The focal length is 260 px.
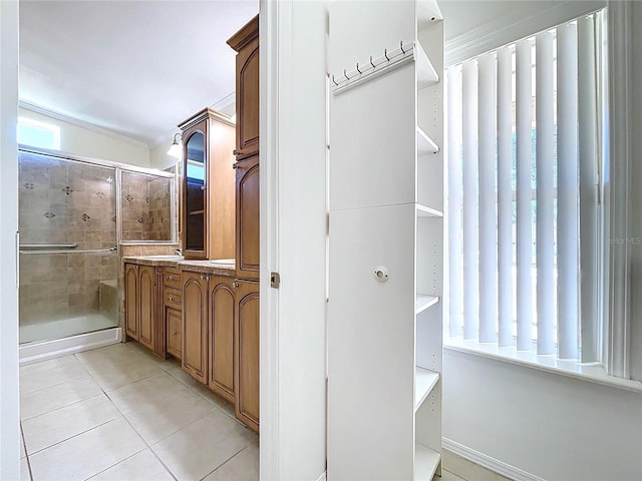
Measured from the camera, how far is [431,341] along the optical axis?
4.35 feet

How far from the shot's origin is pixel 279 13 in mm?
976

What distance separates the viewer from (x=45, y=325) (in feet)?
8.79

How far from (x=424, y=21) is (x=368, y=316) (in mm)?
1423

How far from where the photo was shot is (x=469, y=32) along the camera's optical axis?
138 centimetres

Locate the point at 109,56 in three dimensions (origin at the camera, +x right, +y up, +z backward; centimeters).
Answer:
(-172, 150, -213)

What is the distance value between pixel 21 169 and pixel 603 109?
4387 mm

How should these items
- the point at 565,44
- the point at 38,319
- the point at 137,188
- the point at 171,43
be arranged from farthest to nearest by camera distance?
1. the point at 137,188
2. the point at 38,319
3. the point at 171,43
4. the point at 565,44

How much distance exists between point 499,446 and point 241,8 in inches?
114

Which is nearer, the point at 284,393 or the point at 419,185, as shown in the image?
the point at 284,393

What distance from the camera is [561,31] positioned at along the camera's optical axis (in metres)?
1.20

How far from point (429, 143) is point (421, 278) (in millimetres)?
676

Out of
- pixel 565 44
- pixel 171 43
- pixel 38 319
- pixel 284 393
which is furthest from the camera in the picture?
pixel 38 319

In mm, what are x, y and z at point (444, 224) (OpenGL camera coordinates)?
(704, 88, -1490)

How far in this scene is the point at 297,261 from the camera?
1.06 m

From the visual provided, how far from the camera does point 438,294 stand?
1.31 m

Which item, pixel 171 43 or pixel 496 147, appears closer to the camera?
pixel 496 147

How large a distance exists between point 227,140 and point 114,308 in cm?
232

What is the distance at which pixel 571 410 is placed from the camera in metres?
1.15

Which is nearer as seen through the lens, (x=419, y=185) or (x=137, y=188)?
(x=419, y=185)

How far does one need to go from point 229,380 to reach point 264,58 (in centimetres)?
167

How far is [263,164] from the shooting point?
3.31ft

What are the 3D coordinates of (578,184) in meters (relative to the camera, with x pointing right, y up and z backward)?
(1.15, 0.25, -1.17)
